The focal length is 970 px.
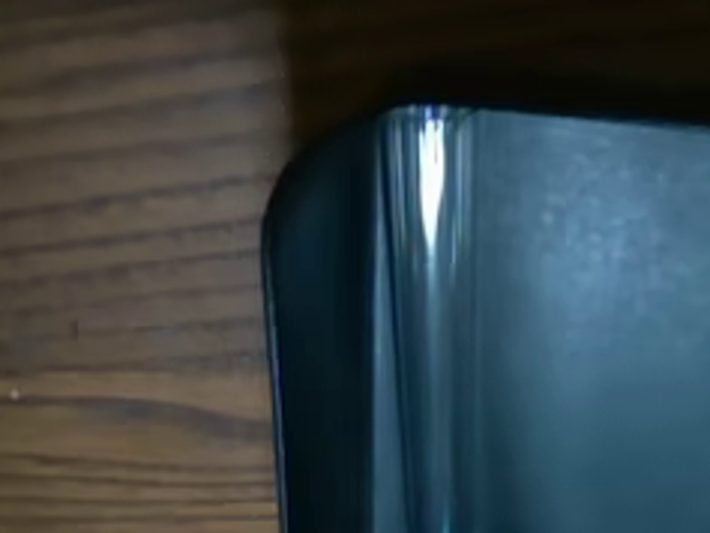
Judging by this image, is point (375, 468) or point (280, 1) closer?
point (280, 1)

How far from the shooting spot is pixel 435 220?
0.165m

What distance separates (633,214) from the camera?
16.1 cm

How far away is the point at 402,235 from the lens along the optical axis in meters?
0.167

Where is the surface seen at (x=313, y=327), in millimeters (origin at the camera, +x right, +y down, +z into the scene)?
(-6, 10, 165)

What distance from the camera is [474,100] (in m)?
0.159

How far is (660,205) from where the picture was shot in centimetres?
16.0

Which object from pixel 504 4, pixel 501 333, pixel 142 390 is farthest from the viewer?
pixel 142 390

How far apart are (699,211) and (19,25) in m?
0.112

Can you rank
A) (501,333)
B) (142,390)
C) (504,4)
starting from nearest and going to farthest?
(504,4) < (501,333) < (142,390)

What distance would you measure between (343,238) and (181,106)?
33 mm

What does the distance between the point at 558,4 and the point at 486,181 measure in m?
0.030

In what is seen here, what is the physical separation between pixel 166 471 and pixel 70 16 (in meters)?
0.089

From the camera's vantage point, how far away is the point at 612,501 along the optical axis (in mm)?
190

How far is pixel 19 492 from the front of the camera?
0.207m

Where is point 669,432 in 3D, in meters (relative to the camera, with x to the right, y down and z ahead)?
(0.061, 0.032, 0.181)

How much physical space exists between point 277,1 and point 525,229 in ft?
0.175

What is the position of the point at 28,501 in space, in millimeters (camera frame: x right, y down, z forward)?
(-64, 48, 209)

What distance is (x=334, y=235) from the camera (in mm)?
165

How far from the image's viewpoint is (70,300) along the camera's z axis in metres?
0.186

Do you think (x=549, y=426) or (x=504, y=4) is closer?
(x=504, y=4)

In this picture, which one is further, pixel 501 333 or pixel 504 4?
pixel 501 333

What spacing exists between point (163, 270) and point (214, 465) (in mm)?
43
